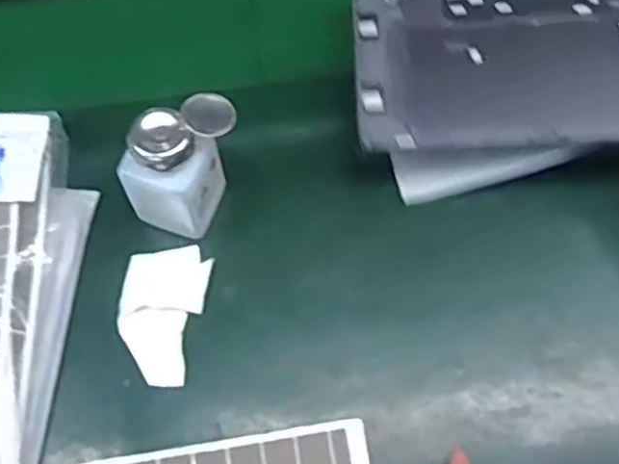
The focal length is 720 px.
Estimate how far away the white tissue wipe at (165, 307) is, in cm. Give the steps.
Edges: (186, 245), (154, 387)
Real span ≈ 10.0 cm
Apparent span = √((186 − 154)² + (387 − 245)²) = 146 px
Depth = focal length × real span ÷ apparent span = 720 × 10.0 ÷ 146 = 49.3 cm
